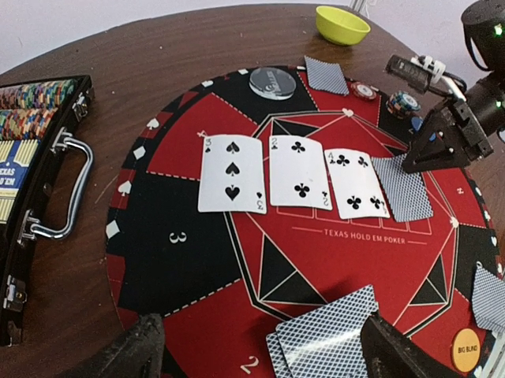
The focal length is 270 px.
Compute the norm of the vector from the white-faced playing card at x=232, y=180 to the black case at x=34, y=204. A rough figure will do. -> A straight line from the white-faced playing card at x=232, y=180 to the black case at x=34, y=204 would be 7 inches long.
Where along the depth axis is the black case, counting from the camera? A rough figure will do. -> In camera coordinates, the black case has a depth of 7 inches.
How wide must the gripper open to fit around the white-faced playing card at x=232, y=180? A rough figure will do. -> The white-faced playing card at x=232, y=180 is roughly 2 inches across.
